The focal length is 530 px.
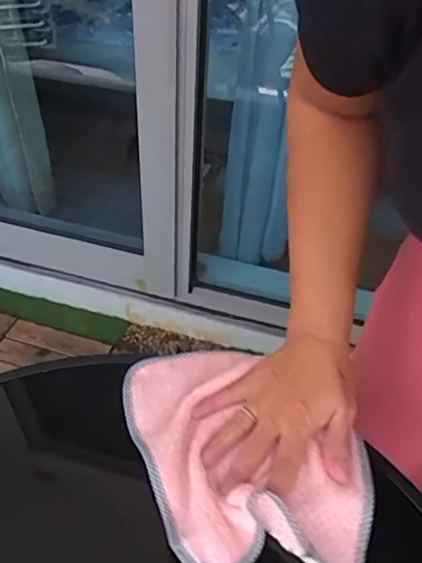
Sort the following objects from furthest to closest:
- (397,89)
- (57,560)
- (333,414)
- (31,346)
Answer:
(57,560) → (31,346) → (333,414) → (397,89)

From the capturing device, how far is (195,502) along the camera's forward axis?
407 millimetres

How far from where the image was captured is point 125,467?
180.6cm

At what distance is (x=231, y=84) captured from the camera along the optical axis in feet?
5.518

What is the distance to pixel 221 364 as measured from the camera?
1.694 ft

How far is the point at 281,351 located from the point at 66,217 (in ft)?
4.608

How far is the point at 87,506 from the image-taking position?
1718 millimetres

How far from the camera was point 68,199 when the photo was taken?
1757 mm

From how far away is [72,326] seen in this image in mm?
1441

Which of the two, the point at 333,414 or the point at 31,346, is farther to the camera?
the point at 31,346

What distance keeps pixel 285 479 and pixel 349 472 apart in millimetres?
52

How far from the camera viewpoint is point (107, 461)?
178.7cm

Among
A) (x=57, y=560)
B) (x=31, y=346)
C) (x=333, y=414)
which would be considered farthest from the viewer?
(x=57, y=560)

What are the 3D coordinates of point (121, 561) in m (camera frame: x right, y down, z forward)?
(-0.288, 0.899, 1.683)

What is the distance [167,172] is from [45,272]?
0.498m

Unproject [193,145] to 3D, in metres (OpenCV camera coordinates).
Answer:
(-0.037, -0.283, 1.091)

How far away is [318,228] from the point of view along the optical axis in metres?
0.433

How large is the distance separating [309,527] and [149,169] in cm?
86.9

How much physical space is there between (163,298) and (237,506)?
1000mm

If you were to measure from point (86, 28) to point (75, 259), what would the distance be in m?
0.786

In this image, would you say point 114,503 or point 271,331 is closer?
point 271,331

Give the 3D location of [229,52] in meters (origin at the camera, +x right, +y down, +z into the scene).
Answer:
(0.057, -0.713, 1.635)

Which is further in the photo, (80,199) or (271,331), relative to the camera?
(80,199)
